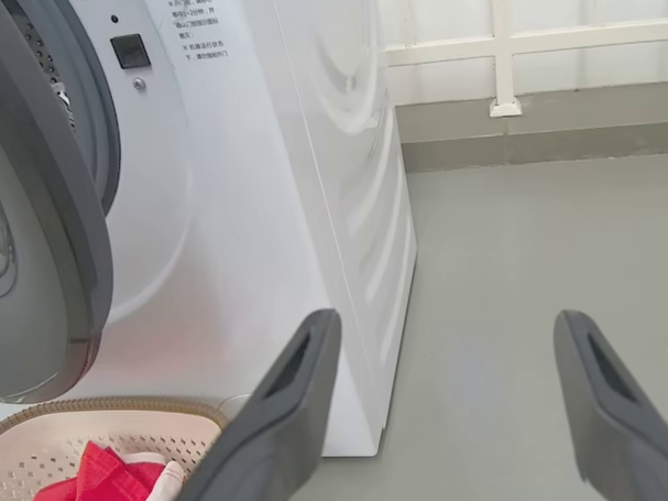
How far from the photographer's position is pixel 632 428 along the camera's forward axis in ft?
0.240

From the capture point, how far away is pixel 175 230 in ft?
1.628

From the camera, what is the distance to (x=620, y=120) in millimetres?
1094

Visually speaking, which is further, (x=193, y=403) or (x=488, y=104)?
(x=488, y=104)

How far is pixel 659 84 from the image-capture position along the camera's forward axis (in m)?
1.205

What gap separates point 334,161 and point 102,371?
0.331m

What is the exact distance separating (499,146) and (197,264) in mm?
857

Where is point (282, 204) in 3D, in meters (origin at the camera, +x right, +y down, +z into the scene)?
(-0.040, -0.037, 0.446)

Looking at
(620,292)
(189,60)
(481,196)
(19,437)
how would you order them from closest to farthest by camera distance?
1. (189,60)
2. (19,437)
3. (620,292)
4. (481,196)

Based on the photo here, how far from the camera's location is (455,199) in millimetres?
1112

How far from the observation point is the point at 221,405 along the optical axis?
23.70 inches

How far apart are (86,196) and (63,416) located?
389 millimetres

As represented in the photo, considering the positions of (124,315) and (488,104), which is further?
(488,104)

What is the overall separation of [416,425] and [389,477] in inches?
2.96

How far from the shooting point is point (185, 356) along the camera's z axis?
1.877 feet

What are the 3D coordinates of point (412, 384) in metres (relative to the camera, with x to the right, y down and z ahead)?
(0.105, 0.181, 0.719)

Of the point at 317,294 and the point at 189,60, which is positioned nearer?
the point at 189,60

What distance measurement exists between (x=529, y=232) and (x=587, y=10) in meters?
0.583

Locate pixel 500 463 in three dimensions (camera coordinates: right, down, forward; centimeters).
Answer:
(18.5, 23.9, 58.6)

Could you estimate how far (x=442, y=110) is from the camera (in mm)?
1290

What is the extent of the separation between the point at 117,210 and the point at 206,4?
218 mm

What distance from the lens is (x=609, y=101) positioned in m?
1.181

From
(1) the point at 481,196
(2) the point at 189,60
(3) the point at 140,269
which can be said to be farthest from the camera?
(1) the point at 481,196
